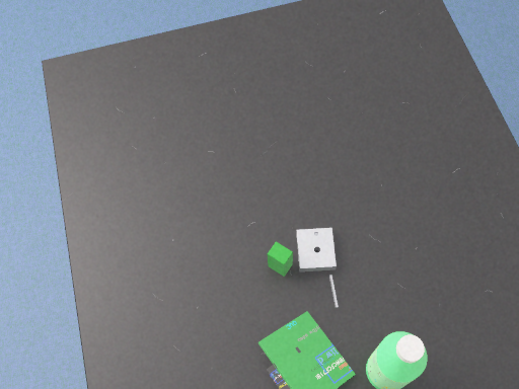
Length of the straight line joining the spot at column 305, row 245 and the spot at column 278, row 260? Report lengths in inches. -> 2.8
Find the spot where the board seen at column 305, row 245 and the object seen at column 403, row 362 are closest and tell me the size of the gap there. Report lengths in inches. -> 5.2
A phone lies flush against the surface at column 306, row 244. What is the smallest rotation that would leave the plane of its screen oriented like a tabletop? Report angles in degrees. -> 0
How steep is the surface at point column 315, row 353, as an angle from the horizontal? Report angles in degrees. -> 20
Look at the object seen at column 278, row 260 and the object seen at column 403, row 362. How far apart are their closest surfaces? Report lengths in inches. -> 6.7
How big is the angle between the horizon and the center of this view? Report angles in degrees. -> 65
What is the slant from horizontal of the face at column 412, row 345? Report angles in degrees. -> 0
